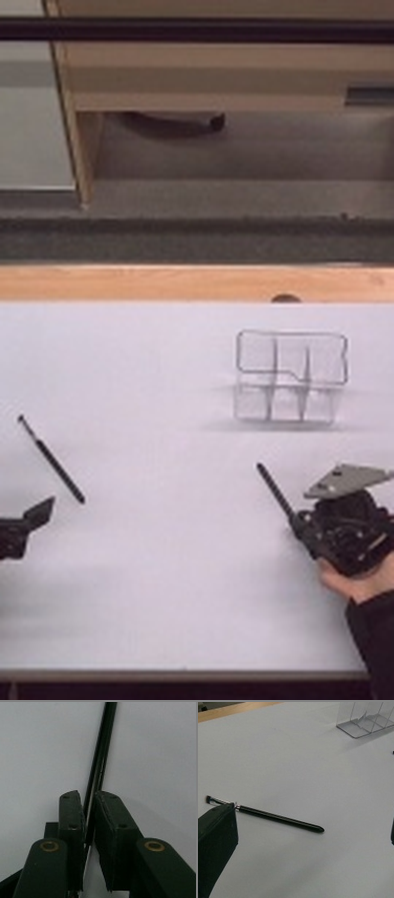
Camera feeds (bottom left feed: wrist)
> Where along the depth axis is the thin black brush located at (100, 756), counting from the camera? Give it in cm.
Roughly 12.7 cm.
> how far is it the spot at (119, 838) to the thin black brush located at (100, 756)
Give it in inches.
Roughly 2.6 in.
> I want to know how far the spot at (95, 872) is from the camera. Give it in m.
Roughly 0.107 m.
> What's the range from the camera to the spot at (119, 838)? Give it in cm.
Roughly 7.2 cm.
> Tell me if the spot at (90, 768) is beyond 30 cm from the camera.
No.
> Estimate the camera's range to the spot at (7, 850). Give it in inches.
Roughly 4.1 in.
